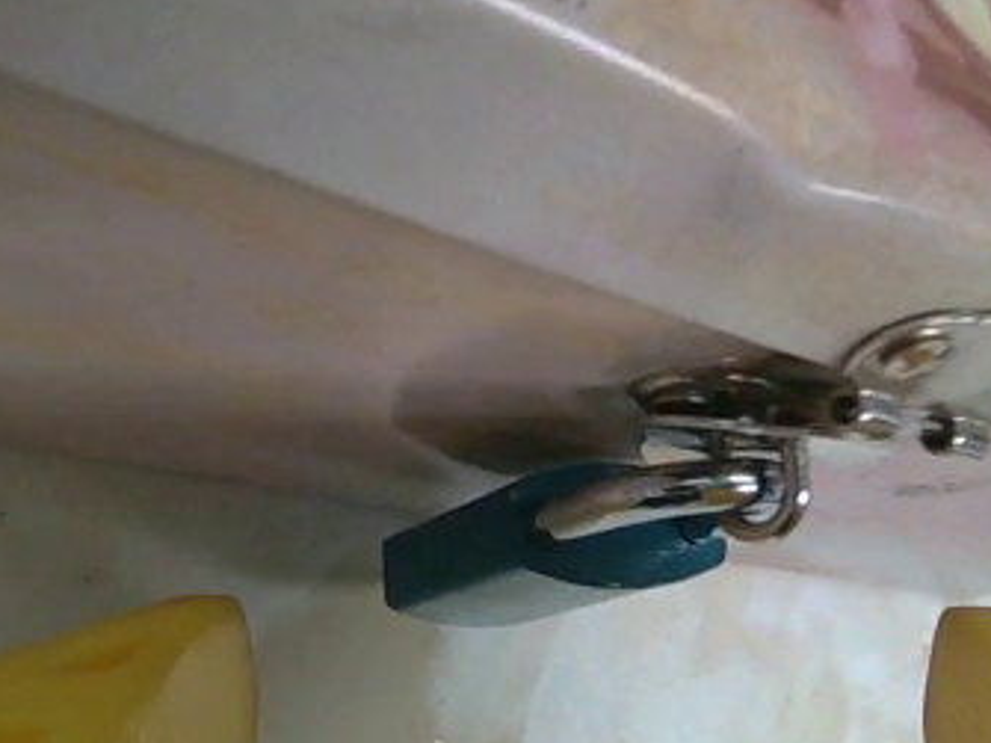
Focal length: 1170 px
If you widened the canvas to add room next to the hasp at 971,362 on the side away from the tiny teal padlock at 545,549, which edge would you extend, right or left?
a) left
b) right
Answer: b) right
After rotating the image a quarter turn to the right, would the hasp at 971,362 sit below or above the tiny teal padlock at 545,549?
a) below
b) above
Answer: a) below
